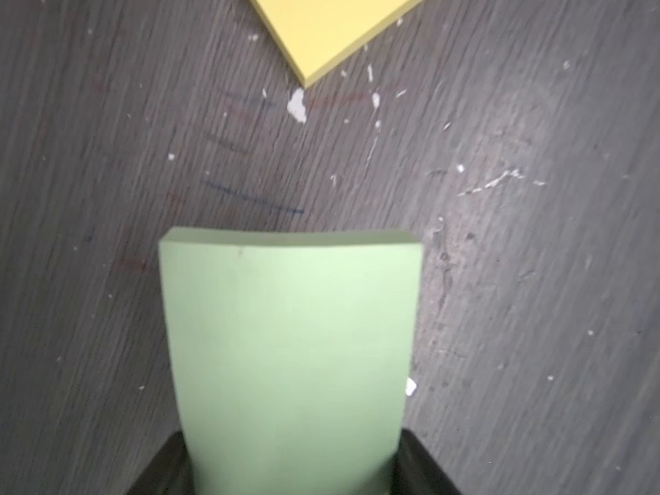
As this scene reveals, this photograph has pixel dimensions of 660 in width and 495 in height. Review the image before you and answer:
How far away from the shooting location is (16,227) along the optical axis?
12.4 centimetres

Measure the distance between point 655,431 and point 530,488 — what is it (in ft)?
0.168

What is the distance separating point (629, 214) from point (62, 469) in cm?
23.2

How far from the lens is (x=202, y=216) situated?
0.132m

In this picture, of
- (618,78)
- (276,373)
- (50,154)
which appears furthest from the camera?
(618,78)

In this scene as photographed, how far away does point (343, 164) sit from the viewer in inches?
5.36

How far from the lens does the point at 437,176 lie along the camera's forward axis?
5.54 inches

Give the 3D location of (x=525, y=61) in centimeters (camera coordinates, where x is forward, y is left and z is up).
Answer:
(14.0, -6.8, 6.2)

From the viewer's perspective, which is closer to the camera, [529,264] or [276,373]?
[276,373]

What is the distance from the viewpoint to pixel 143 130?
0.415 ft

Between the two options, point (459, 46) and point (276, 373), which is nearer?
point (276, 373)

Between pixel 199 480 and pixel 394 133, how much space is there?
11.7cm

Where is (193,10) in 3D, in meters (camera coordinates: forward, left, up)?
(0.125, 0.048, 0.078)

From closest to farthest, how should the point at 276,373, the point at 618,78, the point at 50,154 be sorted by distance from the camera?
the point at 276,373 < the point at 50,154 < the point at 618,78

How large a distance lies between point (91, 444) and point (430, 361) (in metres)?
0.134

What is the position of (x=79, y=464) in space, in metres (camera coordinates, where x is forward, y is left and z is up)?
(0.135, 0.098, -0.080)

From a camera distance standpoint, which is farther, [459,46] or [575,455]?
[575,455]

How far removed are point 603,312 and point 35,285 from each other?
213mm

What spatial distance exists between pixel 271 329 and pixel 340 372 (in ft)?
0.053

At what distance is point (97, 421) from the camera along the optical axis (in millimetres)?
134

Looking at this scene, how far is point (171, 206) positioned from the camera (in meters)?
0.130

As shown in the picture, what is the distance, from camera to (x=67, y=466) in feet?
0.441

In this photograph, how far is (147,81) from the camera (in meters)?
0.125
